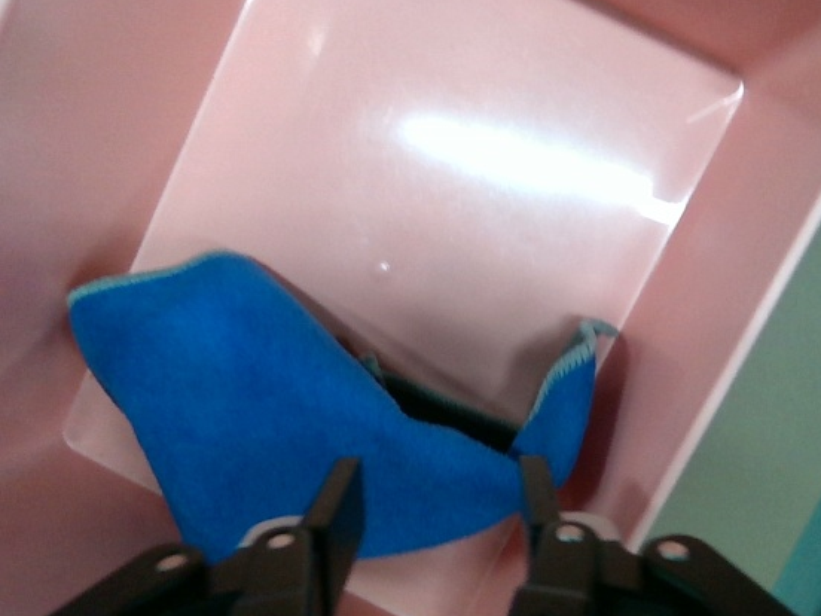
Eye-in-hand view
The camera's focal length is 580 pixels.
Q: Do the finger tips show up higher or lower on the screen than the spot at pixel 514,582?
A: In the picture, the finger tips appear higher than the spot at pixel 514,582.
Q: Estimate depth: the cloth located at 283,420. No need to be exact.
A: Roughly 22 centimetres from the viewpoint.
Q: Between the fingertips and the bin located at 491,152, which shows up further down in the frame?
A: In the frame, the fingertips appear further down.
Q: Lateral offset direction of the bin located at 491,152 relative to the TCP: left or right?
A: Right, I think.
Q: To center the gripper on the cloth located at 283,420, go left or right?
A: My answer: left.
